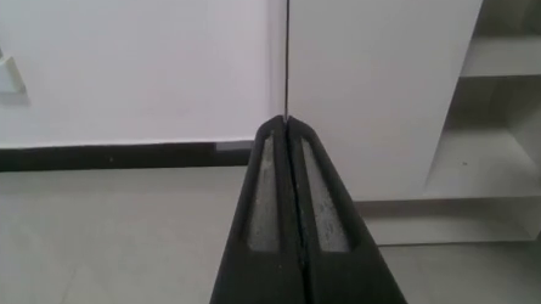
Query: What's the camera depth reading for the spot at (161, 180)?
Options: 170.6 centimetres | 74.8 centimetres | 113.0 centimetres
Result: 74.8 centimetres
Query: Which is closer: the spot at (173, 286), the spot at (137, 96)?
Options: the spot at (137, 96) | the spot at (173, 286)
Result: the spot at (173, 286)
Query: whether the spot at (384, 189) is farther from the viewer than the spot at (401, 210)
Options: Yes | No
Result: No
